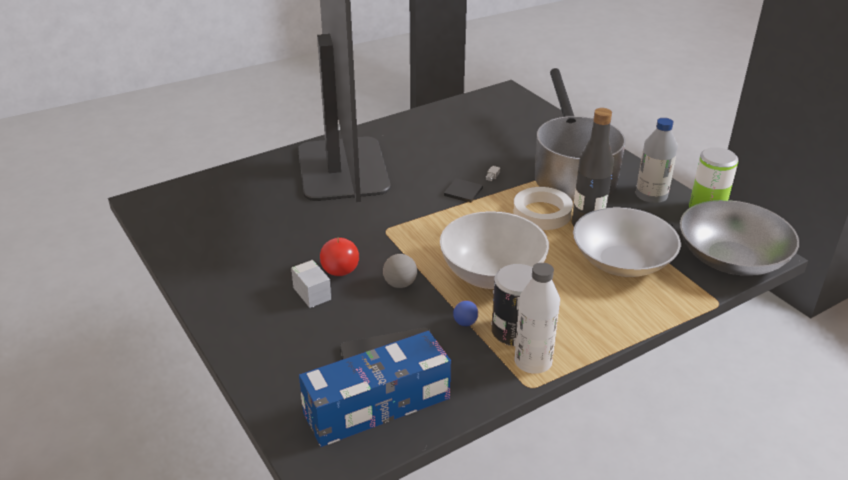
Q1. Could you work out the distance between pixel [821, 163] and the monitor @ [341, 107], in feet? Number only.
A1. 5.3

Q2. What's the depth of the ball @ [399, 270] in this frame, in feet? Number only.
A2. 4.6

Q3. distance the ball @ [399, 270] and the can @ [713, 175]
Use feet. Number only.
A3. 2.0

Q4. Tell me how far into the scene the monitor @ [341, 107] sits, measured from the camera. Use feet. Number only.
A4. 5.0

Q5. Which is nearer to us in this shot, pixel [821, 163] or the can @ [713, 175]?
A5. can @ [713, 175]

